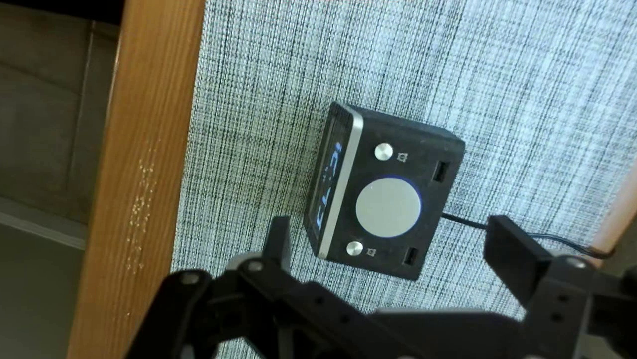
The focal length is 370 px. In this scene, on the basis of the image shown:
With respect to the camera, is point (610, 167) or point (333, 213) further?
point (610, 167)

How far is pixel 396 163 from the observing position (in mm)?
212

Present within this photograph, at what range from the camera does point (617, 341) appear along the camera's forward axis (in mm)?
113

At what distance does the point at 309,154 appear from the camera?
10.91 inches

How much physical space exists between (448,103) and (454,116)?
0.011m

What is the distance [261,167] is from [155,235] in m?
0.107

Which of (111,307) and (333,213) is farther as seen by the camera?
(111,307)

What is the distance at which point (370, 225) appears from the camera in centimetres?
22.2

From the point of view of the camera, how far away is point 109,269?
1.026 ft

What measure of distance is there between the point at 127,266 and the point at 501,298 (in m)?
0.321

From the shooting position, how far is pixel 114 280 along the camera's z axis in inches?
12.46

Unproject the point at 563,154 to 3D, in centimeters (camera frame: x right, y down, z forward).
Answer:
(18.4, -2.0, 27.5)

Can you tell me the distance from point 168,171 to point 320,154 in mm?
119

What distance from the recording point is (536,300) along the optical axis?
0.297 ft

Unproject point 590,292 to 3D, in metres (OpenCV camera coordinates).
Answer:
(0.075, 0.031, 0.101)

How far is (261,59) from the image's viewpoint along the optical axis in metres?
0.258

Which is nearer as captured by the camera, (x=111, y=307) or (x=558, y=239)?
(x=558, y=239)

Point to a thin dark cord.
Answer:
(462, 221)
